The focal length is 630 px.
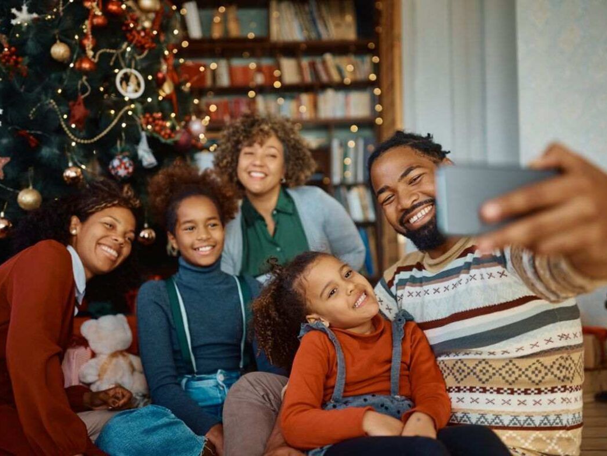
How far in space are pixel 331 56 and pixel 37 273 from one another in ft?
13.3

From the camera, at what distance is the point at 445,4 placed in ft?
15.2

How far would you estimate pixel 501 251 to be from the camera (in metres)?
1.44

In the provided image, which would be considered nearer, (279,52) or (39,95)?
(39,95)

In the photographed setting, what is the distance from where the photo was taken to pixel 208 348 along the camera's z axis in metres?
2.06

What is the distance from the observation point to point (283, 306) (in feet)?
5.67

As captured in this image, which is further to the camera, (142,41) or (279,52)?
(279,52)

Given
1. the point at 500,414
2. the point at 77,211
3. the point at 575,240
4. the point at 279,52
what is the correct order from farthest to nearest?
the point at 279,52 > the point at 77,211 > the point at 500,414 > the point at 575,240

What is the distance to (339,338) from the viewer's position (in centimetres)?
154

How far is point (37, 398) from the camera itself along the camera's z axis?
155 cm

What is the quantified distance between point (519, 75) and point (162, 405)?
258 cm

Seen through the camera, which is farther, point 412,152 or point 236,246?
point 236,246

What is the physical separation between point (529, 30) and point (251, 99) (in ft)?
8.60

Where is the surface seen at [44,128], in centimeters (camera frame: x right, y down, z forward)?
(-112, -43, 272)

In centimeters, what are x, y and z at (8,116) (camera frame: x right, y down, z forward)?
(-125, -47, 268)

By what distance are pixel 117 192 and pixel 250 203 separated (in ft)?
2.35

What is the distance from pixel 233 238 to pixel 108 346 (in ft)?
2.40

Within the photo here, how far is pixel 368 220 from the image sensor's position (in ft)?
17.2

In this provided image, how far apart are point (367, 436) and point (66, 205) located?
1.49 metres

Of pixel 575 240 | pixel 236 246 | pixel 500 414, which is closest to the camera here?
pixel 575 240

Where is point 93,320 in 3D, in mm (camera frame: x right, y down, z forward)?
(-742, 326, 2223)

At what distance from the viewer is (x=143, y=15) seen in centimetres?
298

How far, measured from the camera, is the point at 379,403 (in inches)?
55.5
